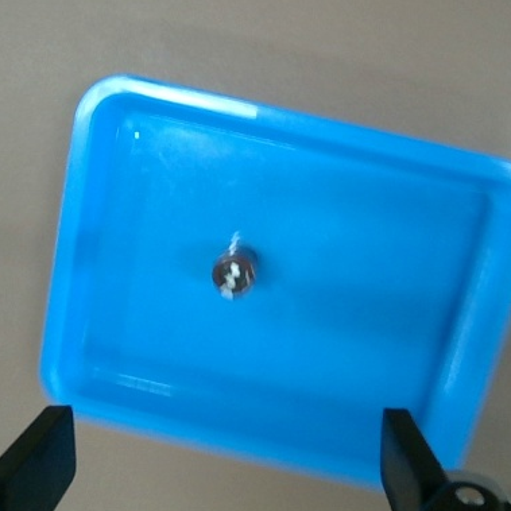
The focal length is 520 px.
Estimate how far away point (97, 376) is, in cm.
42.9
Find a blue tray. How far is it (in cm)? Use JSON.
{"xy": [393, 242], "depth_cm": 40.0}
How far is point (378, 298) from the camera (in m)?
0.41
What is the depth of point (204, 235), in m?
0.41
